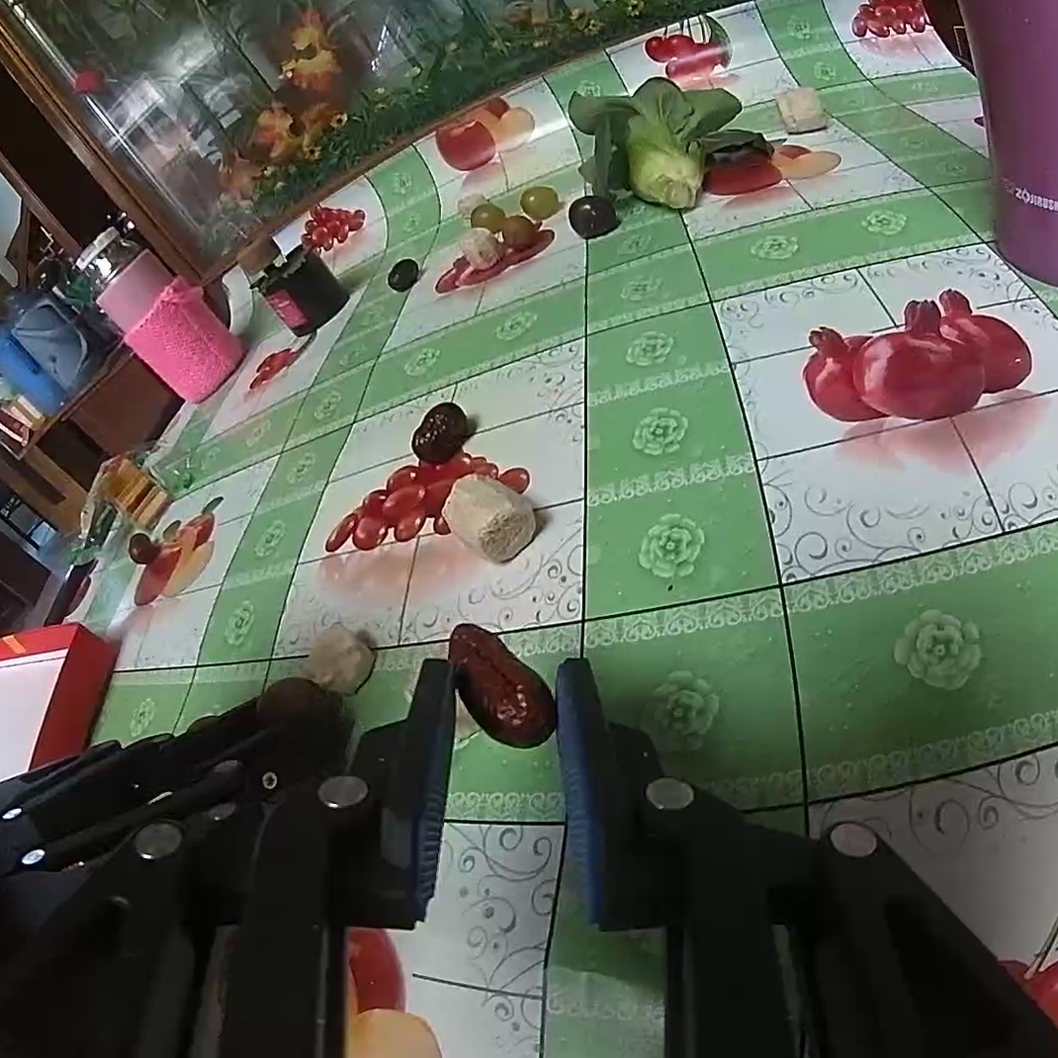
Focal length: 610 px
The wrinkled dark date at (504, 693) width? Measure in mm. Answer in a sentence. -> The breadth of the wrinkled dark date at (504, 693) is about 16 millimetres.
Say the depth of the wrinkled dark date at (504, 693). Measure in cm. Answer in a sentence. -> The distance from the camera to the wrinkled dark date at (504, 693) is 12.3 centimetres.
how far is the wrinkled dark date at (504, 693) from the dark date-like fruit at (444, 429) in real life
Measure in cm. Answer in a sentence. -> The direct distance between the dark date-like fruit at (444, 429) and the wrinkled dark date at (504, 693) works out to 14.4 centimetres.
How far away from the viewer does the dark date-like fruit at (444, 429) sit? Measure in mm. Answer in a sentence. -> Relative to the camera, the dark date-like fruit at (444, 429) sits at a depth of 244 millimetres.
